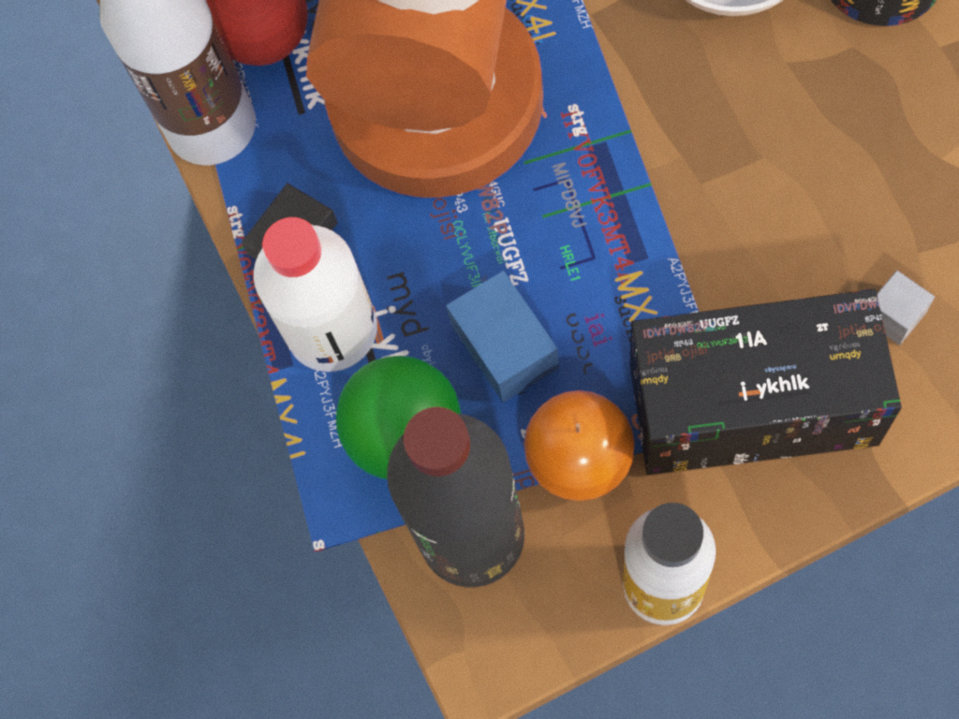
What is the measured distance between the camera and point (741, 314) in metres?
0.83

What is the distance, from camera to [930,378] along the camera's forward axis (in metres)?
0.89

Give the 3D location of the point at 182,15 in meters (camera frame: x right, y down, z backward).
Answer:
(-0.167, -0.193, -0.837)

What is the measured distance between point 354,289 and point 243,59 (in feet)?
0.69

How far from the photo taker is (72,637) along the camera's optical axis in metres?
1.58

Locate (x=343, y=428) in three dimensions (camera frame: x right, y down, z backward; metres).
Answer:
(-0.077, 0.039, -0.846)

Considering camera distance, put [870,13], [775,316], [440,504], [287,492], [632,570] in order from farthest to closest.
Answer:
[287,492] > [870,13] > [775,316] > [632,570] > [440,504]

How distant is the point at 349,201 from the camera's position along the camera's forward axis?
0.96 metres

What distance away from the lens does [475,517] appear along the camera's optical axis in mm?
732

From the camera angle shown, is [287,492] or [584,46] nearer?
[584,46]

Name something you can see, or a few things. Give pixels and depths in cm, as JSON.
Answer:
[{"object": "box", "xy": [762, 382], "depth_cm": 81.5}, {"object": "ball", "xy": [387, 407], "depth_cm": 83.0}]

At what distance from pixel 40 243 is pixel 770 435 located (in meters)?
1.15

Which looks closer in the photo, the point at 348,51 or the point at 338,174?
the point at 348,51

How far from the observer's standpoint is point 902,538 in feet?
5.07

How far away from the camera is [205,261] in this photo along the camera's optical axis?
1718 mm

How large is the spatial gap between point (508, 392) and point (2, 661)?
2.995 feet

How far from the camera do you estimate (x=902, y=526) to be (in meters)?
1.55

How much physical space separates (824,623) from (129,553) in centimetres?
73.5
